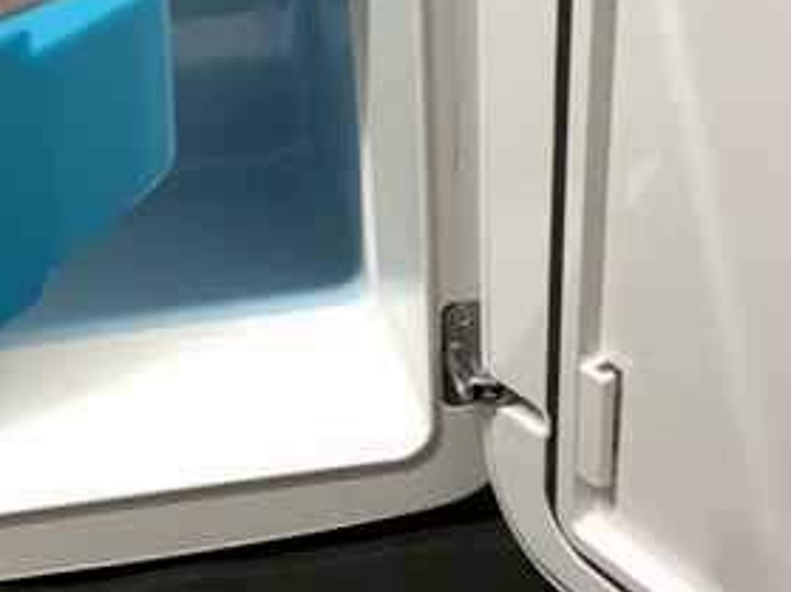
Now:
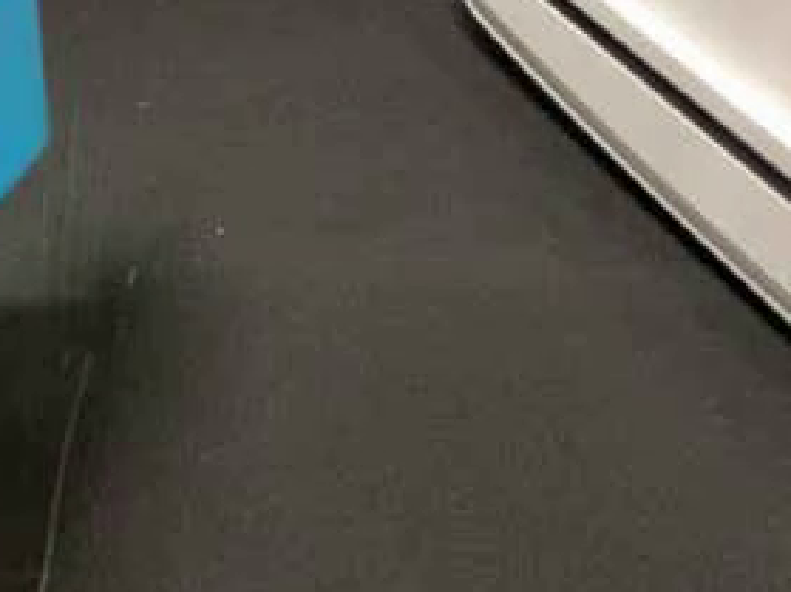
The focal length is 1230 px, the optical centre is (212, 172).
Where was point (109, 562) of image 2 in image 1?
out of view
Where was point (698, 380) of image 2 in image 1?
out of view
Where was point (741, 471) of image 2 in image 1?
out of view
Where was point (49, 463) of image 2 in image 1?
out of view
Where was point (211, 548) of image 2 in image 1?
out of view
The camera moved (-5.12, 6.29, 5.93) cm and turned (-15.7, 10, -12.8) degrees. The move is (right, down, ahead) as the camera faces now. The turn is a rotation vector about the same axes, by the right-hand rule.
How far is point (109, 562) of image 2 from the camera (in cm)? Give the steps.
Match in image 1: out of view, so can't triangulate
Depth: about 19.3 cm
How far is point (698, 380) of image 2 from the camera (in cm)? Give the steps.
Match in image 1: out of view, so can't triangulate
Depth: about 23.9 cm
